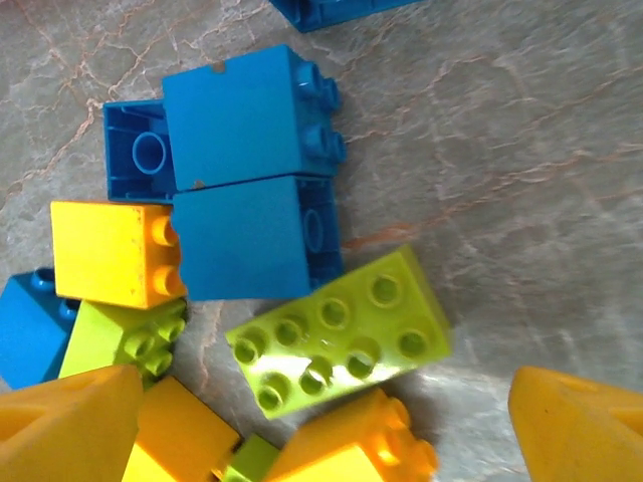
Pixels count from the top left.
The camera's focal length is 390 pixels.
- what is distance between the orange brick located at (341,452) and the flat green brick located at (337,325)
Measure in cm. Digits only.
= 3.3
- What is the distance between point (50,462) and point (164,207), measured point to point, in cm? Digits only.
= 7.3
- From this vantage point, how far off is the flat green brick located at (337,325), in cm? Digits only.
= 11.0
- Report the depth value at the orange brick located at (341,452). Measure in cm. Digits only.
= 10.4
